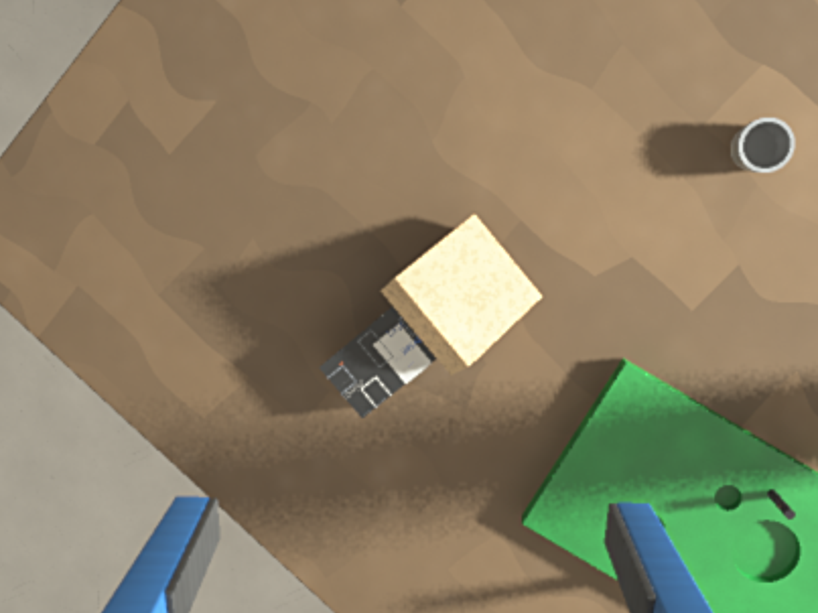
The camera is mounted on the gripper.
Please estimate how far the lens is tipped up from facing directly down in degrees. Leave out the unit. 11
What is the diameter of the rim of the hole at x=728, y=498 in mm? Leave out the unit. 17
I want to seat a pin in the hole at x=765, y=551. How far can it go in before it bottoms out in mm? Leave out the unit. 8
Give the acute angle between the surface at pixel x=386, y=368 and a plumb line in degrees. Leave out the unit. 90
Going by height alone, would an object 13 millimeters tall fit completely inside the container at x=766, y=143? Yes
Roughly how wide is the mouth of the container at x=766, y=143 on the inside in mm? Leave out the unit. 26
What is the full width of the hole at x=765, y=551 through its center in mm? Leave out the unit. 42
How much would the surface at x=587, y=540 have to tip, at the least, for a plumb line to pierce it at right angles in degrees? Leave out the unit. 0
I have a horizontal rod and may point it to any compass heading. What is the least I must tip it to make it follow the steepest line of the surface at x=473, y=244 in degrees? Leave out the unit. 39
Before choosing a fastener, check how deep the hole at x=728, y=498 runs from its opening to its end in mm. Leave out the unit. 8
